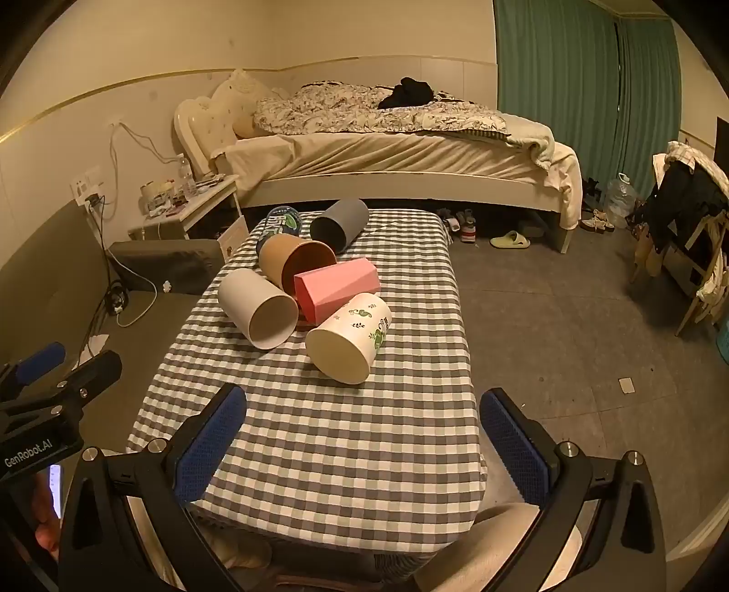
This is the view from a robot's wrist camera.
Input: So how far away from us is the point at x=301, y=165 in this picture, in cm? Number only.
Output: 122.0
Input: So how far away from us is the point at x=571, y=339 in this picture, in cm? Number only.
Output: 88.6
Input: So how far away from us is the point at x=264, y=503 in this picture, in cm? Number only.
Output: 19.1
